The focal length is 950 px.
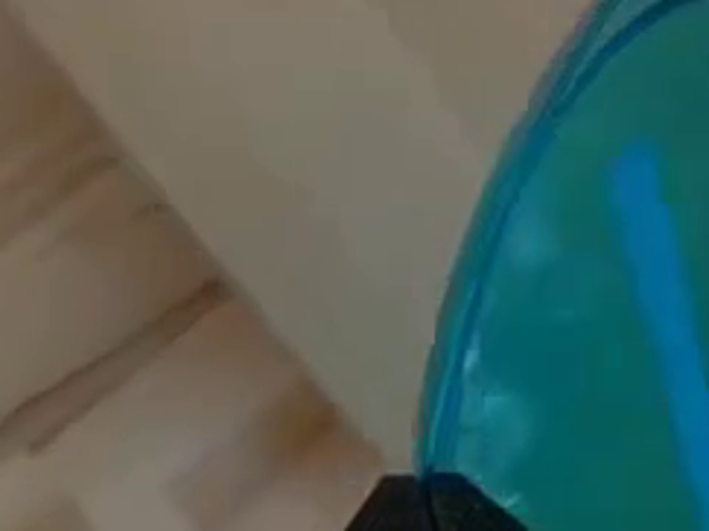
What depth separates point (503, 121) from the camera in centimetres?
26.8

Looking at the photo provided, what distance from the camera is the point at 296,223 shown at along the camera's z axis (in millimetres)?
248

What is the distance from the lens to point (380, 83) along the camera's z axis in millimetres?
258

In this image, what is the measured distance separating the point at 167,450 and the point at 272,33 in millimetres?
190

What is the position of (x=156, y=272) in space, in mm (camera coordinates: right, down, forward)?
(-79, 3, 377)

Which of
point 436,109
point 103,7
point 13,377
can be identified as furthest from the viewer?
point 13,377

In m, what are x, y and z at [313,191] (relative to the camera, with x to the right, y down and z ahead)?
(-0.011, -0.019, 0.250)

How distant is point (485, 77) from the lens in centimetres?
26.7

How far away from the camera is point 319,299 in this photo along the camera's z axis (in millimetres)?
248

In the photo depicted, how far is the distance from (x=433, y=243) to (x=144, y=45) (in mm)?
90

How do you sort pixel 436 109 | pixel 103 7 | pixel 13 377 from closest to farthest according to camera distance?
pixel 103 7, pixel 436 109, pixel 13 377

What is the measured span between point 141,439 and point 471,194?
182mm

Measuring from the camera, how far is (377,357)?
25.1 cm

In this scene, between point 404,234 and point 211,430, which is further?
point 211,430

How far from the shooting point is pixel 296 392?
39.0 cm

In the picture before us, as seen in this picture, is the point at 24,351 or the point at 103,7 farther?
the point at 24,351

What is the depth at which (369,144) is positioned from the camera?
0.26m

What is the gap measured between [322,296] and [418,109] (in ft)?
0.19

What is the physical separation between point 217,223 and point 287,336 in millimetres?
34

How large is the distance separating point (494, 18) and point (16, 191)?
0.647 ft

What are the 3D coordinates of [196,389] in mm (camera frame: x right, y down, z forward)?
(-63, 50, 378)

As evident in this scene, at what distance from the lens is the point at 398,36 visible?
0.853 feet
